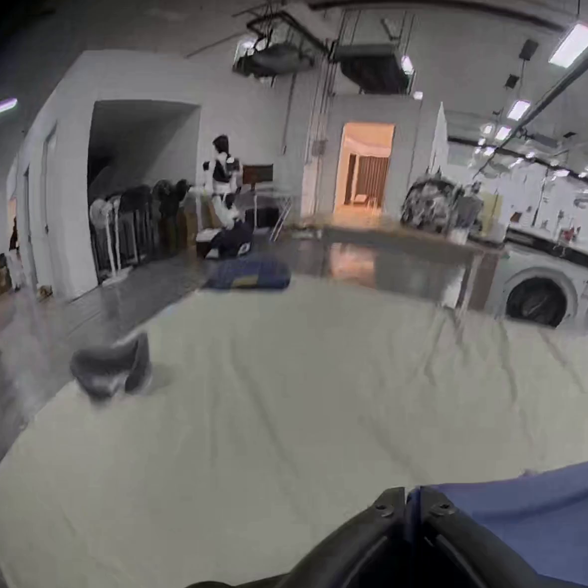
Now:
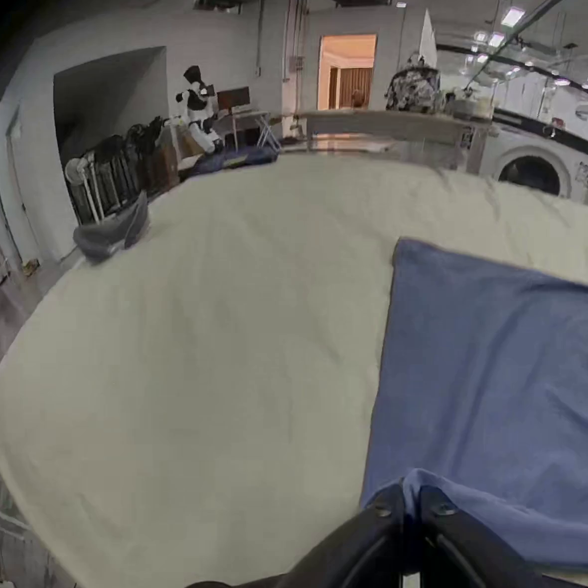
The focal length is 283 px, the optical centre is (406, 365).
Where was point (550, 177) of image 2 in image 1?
[556, 293]
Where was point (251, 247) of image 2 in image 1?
[260, 450]
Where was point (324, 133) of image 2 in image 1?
[338, 242]
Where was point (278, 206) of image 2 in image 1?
[287, 377]
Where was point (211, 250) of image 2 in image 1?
[216, 440]
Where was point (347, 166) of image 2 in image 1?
[360, 306]
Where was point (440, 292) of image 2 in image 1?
hidden
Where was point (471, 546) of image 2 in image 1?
on the gripper
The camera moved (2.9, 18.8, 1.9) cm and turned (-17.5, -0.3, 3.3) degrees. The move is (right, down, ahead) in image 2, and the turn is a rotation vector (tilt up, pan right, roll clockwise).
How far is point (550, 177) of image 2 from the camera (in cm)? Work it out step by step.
Match in image 1: (556, 293)
Lens distortion: too large to triangulate
Estimated depth ~ 116.8 cm
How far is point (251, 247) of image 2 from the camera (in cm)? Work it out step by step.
Match in image 1: (260, 450)
Lens distortion: too large to triangulate
Estimated depth ~ 34.9 cm
